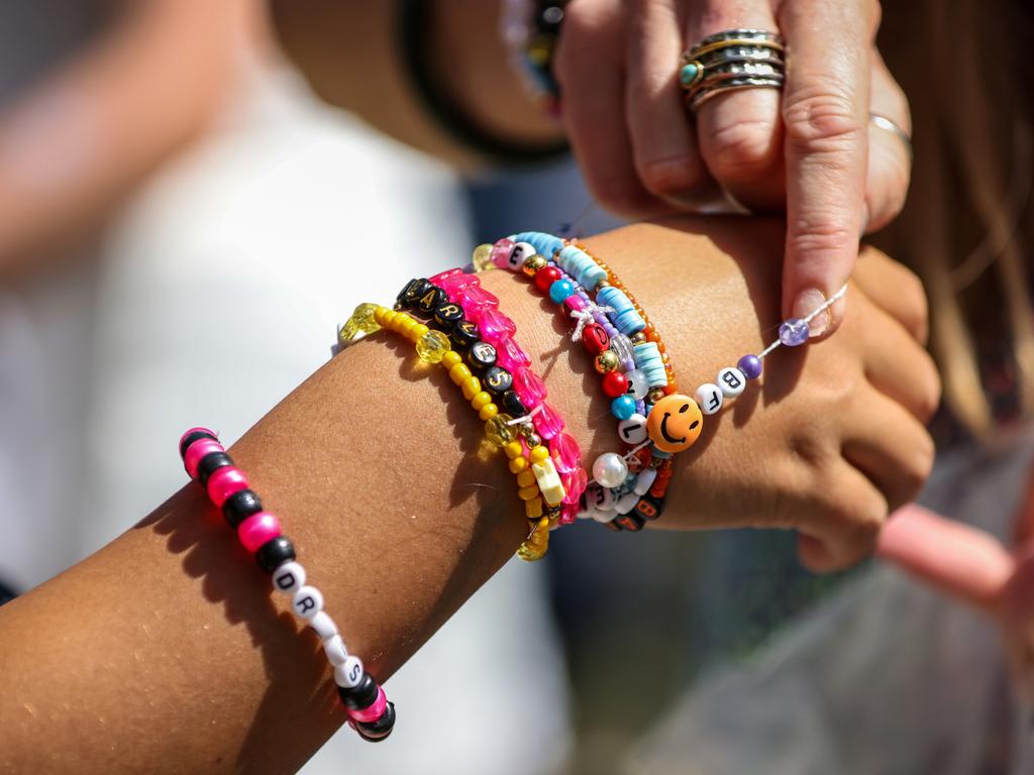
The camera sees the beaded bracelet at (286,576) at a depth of 26 cm.
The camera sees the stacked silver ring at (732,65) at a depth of 30 cm.
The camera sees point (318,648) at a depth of 27 cm.
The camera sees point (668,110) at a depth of 31 cm.
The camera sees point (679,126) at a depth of 31 cm.
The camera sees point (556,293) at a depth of 29 cm.
